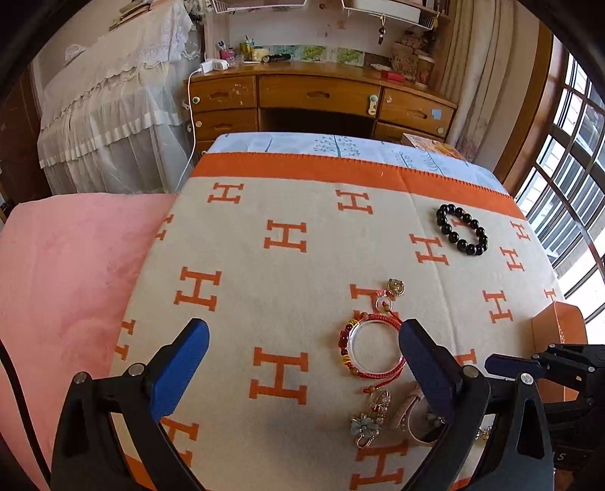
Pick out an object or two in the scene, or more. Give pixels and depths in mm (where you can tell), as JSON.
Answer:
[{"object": "beige blanket", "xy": [303, 246], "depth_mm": 249}, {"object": "orange box", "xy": [560, 332]}, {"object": "flower brooch", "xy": [365, 427], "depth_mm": 132}, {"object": "pink cushion", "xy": [76, 272]}, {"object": "wooden desk", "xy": [321, 94], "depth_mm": 756}, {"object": "pink watch strap", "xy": [407, 410], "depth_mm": 145}]

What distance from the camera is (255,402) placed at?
155 millimetres

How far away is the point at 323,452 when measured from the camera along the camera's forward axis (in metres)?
0.13

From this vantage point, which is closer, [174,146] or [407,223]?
[407,223]

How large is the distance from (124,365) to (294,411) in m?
0.17

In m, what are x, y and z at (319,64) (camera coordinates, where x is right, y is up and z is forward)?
(0.092, 0.958, 0.866)

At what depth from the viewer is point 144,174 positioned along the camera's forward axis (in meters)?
0.99

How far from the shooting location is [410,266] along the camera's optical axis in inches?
9.35

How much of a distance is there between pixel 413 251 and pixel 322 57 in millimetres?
1350

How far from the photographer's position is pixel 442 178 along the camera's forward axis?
35.6 centimetres

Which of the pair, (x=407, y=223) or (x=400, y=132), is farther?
(x=400, y=132)

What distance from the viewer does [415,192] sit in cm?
32.1

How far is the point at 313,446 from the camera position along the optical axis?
13.4 centimetres

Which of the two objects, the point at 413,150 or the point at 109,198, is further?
the point at 109,198

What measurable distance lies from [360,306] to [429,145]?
0.76 metres

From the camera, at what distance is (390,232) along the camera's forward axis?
0.27m

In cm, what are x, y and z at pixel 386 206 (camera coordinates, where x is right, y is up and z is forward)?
(11.5, 6.7, 29.4)
